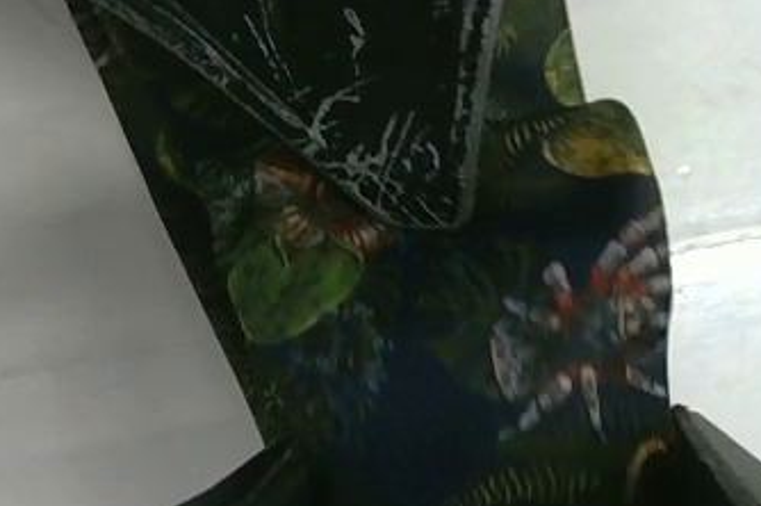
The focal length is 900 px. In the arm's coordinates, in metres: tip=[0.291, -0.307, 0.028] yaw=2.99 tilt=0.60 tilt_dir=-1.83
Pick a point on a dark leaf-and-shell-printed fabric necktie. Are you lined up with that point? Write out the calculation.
Dark leaf-and-shell-printed fabric necktie: pixel (465, 379)
Spot straight below the gripper: (502, 437)
Error right in the image ≈ -0.006 m
Error up in the image ≈ 0.019 m
Image right, in the arm's axes = (cos(yaw), sin(yaw)) = (cos(2.99), sin(2.99)) = (-0.989, 0.151)
Image up, in the arm's axes = (-sin(yaw), cos(yaw)) = (-0.151, -0.989)
Move = error right · image right + error up · image up = -0.006 · (-0.989, 0.151) + 0.019 · (-0.151, -0.989) = (0.003, -0.020) m
New position = tip + move = (0.291, -0.307) + (0.003, -0.020) = (0.294, -0.327) m
Distance to move = √(0.003² + (-0.020)²) = 0.02022 m
Lined up (within 0.02 m)? 0.02022 ≥ 0.02, so no
